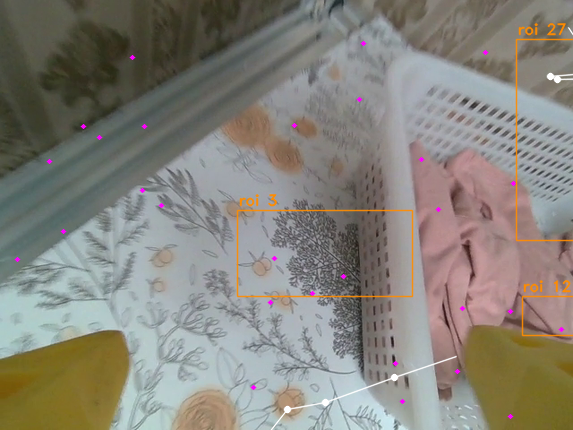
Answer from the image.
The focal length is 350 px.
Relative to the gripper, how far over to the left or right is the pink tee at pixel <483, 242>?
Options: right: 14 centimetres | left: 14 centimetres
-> right: 14 centimetres
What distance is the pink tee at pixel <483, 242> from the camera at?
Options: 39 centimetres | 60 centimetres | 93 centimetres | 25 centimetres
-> 25 centimetres
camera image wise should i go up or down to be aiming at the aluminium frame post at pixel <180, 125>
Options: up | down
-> up
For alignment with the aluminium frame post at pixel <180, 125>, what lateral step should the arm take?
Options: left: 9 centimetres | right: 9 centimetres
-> left: 9 centimetres
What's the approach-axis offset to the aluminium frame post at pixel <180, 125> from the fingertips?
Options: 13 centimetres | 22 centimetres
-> 22 centimetres
